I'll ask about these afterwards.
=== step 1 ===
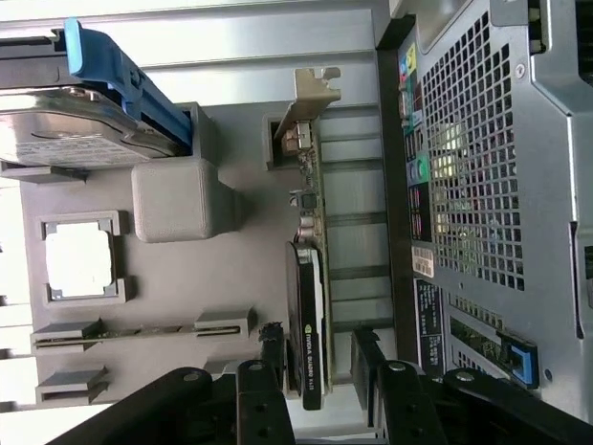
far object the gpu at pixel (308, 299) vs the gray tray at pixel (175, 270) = the gray tray
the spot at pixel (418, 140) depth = 9.3 inches
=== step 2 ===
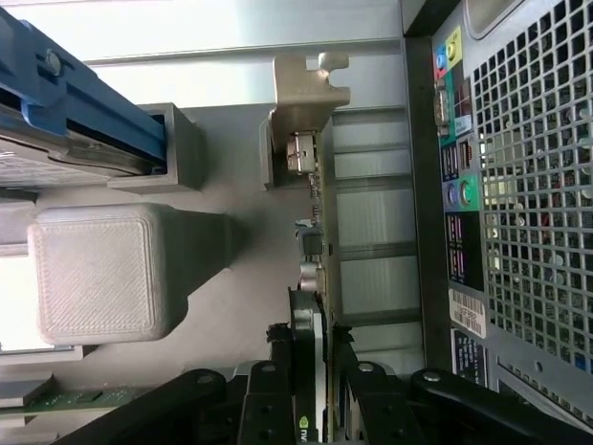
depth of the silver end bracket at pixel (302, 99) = 4.6 inches
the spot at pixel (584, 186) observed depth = 4.2 inches
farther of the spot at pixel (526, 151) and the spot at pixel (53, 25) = the spot at pixel (53, 25)
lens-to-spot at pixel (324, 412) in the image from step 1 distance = 11.1 inches
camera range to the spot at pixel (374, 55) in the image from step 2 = 8.7 inches
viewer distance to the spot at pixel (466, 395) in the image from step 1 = 3.7 inches
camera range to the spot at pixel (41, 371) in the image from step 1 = 10.7 inches
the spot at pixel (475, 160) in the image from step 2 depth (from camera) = 6.6 inches
